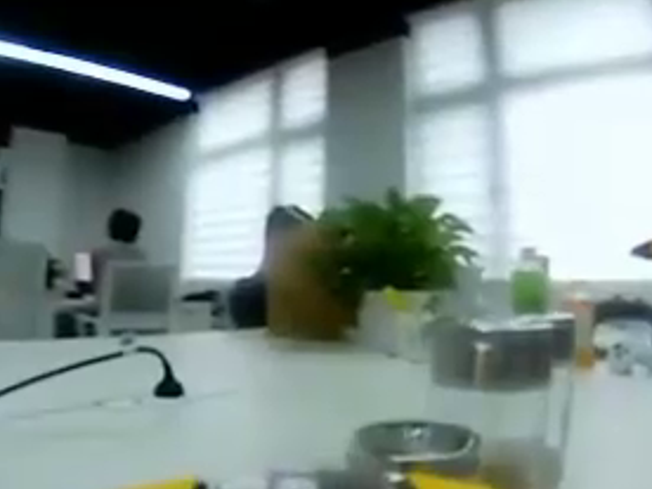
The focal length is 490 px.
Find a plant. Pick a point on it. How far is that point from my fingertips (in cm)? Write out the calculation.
Where the fingertips would meet: pixel (296, 454), depth ≈ 12.4 cm
Plant: pixel (395, 242), depth ≈ 104.4 cm
Ahead = object depth − fingertip depth = 104.4 − 12.4 = 92.0 cm
Right of the fingertips ≈ 19.3 cm
Down from the fingertips ≈ -9.7 cm
Distance = √(ahead² + right² + down²) = √(92.0² + 19.3² + (-9.7)²) = 94.5 cm
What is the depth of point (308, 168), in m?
3.526
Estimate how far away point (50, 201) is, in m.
4.766
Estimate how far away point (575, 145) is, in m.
2.271
